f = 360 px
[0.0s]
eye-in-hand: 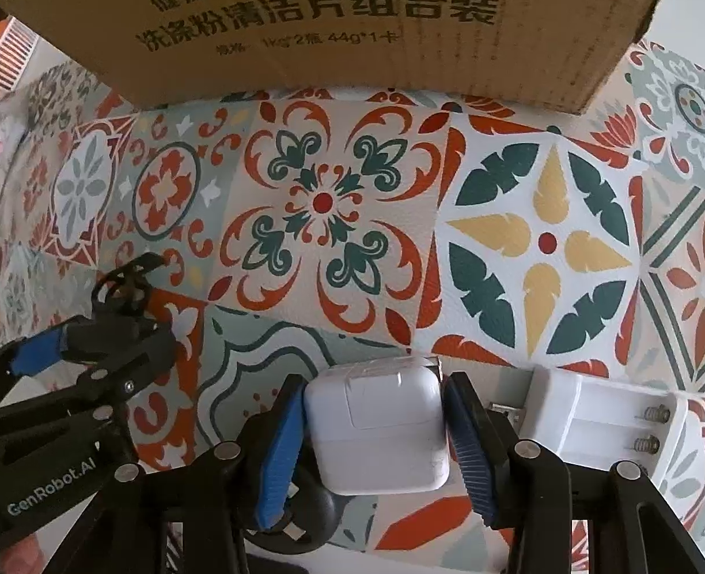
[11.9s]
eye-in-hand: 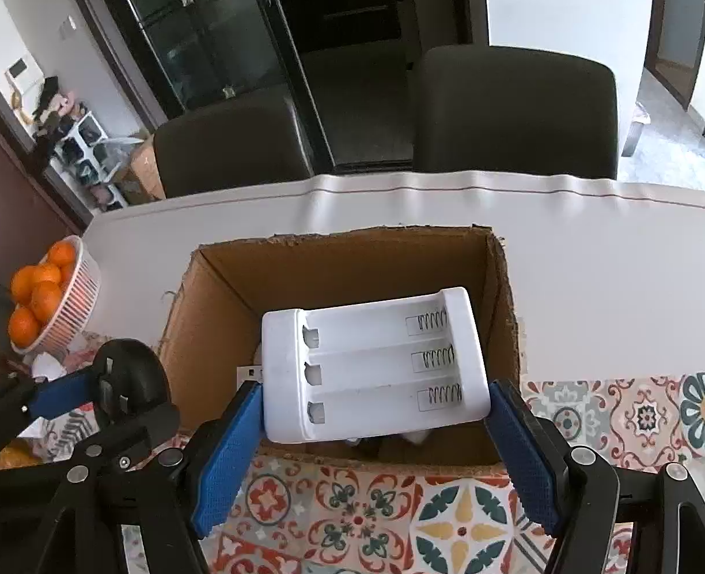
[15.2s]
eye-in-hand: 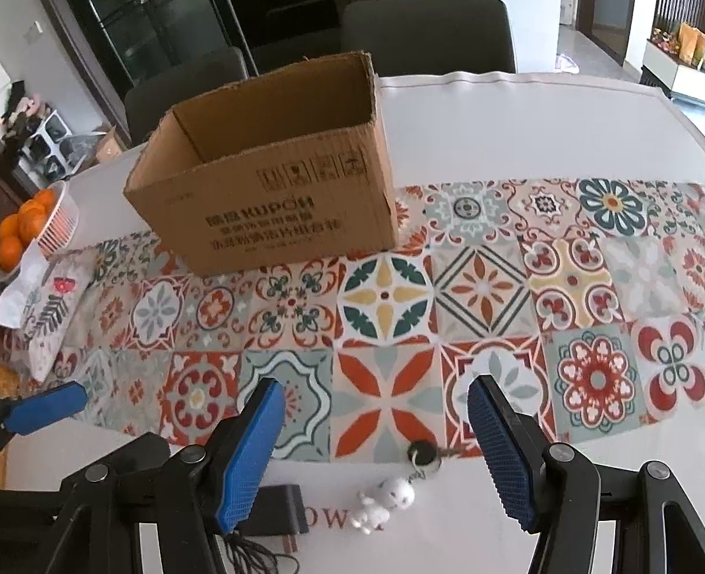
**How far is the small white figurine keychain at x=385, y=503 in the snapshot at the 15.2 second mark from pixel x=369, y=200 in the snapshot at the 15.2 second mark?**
Approximately 233 millimetres.

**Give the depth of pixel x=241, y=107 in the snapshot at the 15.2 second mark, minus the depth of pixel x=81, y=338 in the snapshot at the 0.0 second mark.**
216 millimetres.

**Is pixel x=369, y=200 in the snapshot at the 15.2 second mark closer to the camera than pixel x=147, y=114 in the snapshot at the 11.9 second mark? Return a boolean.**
True

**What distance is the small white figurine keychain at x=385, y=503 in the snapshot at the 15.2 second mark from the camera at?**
Approximately 213 millimetres.

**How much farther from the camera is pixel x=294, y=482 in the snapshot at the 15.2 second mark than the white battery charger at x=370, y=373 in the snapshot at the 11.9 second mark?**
138 millimetres.

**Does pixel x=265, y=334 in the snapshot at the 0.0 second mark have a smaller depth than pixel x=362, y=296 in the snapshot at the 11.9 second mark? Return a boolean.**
True

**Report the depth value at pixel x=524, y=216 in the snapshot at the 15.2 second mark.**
Approximately 338 millimetres.

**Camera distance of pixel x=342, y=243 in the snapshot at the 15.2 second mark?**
Approximately 340 millimetres.

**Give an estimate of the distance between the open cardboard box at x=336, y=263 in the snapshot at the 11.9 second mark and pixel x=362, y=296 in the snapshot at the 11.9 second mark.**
Approximately 49 millimetres.

